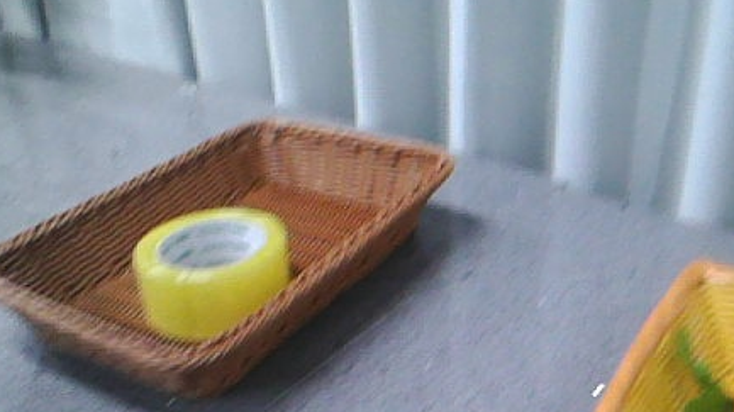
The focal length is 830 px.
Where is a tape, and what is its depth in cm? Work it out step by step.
Location: (234, 268)
Endpoints: (139, 291), (287, 254)
Apparent size = sqrt((287 - 139)**2 + (291 - 254)**2) = 153 px
Actual size ~ 10.9 cm
Depth = focal length * actual size / apparent size = 830 * 10.9 / 153 = 59.1 cm
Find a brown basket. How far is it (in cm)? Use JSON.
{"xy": [348, 192], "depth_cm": 78.4}
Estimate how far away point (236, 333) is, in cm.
51.3
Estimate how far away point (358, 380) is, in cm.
58.1
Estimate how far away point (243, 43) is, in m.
1.074
